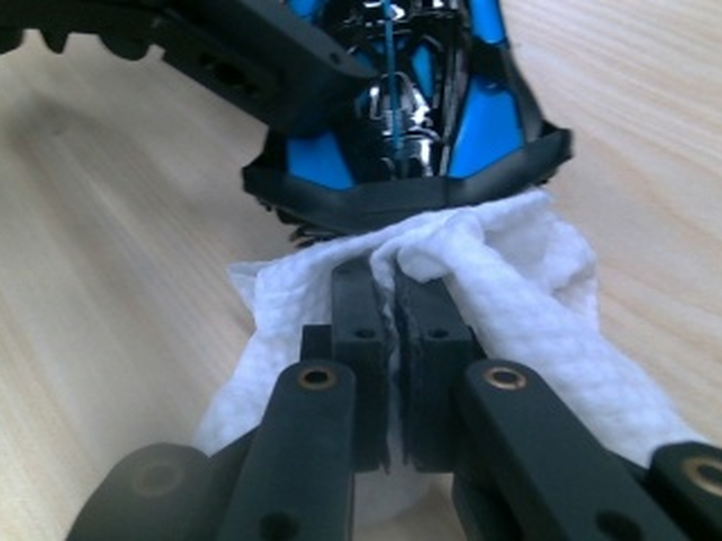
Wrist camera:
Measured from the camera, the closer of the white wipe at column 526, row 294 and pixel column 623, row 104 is the white wipe at column 526, row 294.
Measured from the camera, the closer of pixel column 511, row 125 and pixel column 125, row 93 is pixel column 511, row 125.
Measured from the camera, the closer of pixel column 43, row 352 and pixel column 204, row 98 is pixel column 43, row 352.
